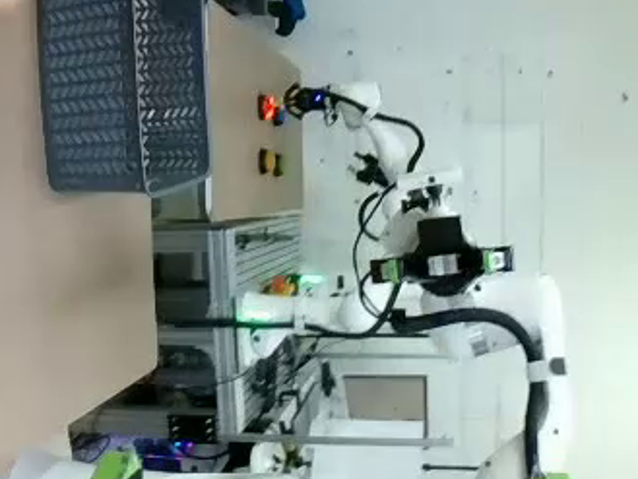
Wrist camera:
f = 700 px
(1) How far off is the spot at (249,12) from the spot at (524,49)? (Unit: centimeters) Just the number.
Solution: 124.5
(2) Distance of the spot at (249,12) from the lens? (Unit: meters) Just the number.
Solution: 3.089
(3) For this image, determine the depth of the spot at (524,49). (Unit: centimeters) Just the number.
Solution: 299.9
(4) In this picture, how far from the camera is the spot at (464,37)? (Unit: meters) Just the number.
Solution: 3.049
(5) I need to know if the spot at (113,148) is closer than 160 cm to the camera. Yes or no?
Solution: yes
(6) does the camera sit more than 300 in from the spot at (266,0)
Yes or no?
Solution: no
